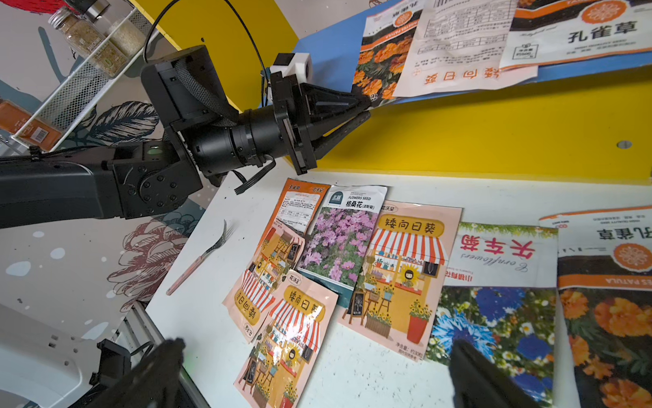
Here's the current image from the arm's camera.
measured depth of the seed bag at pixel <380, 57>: 339 mm
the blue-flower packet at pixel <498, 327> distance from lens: 270 mm
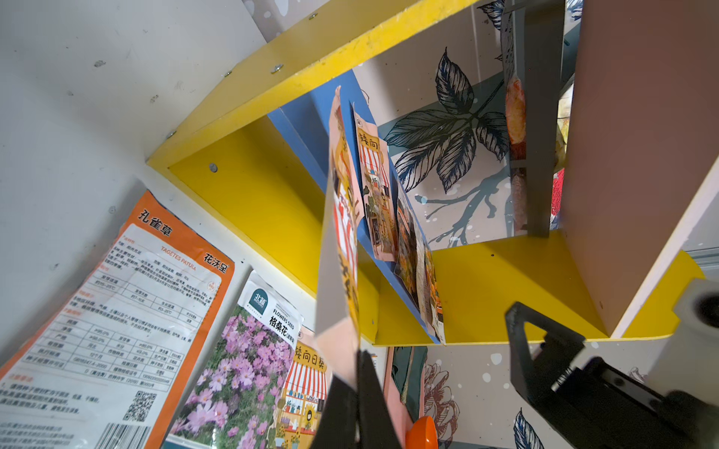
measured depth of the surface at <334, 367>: 77 mm
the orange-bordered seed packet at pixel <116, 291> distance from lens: 182 mm
